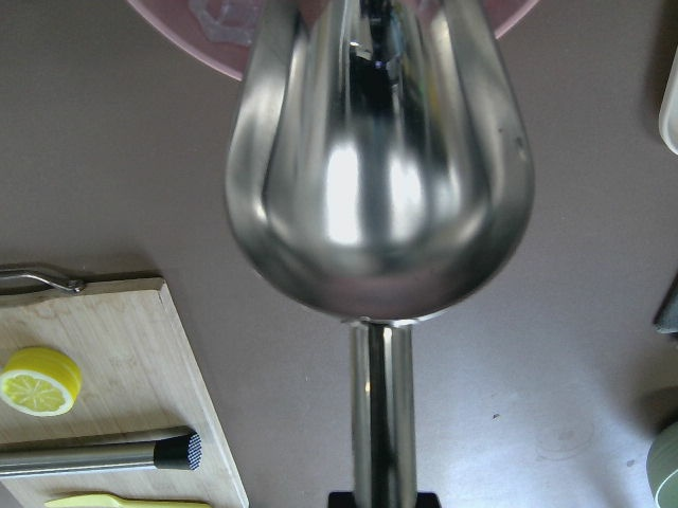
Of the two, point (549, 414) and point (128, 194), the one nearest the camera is point (128, 194).
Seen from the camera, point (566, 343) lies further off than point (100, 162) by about 10.4 centimetres.
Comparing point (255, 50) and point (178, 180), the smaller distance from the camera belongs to point (255, 50).
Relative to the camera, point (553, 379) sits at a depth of 45.5 centimetres.
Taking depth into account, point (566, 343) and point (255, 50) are 39.6 centimetres apart.
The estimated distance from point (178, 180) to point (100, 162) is 5.1 centimetres.
